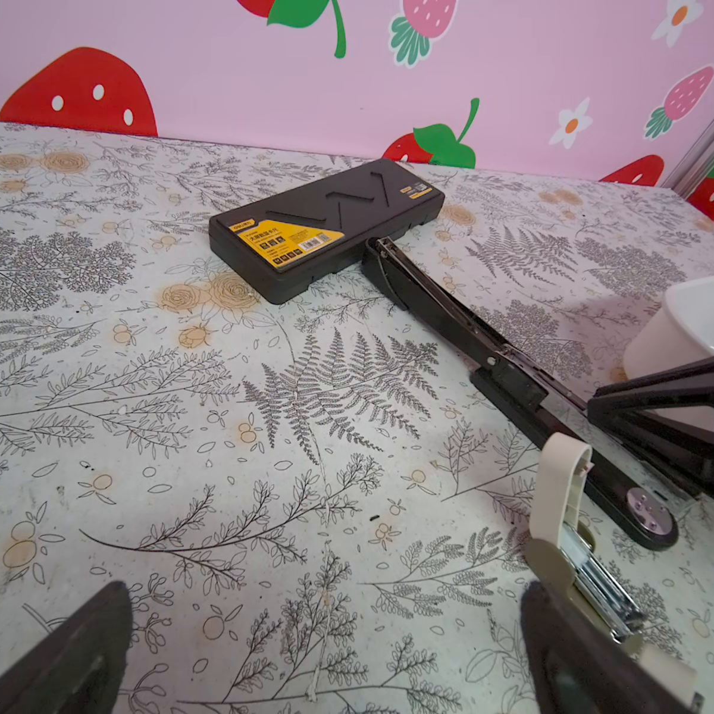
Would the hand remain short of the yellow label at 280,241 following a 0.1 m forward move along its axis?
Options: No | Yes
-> Yes
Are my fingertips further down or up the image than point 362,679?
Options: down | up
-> up
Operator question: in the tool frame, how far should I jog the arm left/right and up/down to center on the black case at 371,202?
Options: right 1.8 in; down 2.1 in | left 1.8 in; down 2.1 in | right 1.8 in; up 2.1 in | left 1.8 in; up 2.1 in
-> right 1.8 in; up 2.1 in
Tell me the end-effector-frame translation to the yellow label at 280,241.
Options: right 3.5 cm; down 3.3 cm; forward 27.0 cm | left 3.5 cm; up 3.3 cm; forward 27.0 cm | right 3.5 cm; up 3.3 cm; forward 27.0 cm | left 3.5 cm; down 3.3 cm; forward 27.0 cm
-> left 3.5 cm; up 3.3 cm; forward 27.0 cm
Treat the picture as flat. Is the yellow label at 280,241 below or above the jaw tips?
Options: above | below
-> above
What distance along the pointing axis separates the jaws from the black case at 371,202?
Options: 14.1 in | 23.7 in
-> 14.1 in
